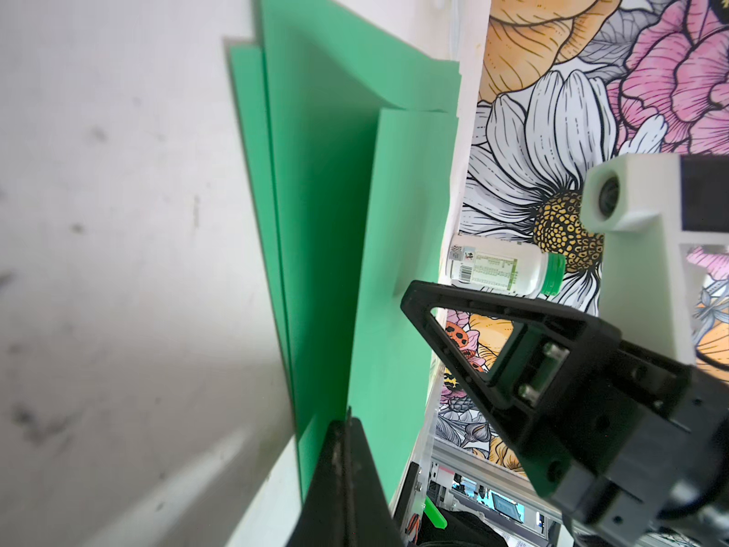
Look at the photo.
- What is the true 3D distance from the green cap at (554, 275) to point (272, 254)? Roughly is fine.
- approx 32 centimetres
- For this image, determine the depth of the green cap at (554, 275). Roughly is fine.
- 31 centimetres from the camera.
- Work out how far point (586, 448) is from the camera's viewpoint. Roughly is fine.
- 13 centimetres or so.
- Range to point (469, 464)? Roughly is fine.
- 69 centimetres.
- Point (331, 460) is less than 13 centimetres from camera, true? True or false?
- true
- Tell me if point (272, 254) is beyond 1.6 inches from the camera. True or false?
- true
